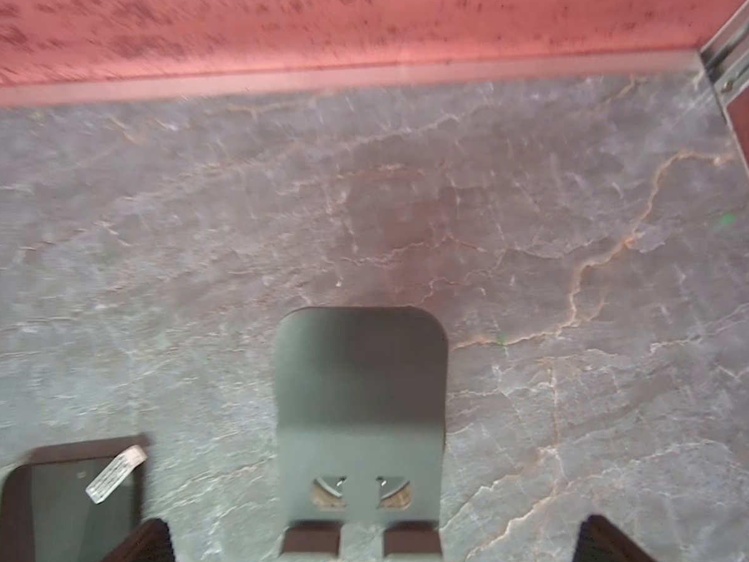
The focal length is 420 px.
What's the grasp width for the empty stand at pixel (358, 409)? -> approximately 70mm
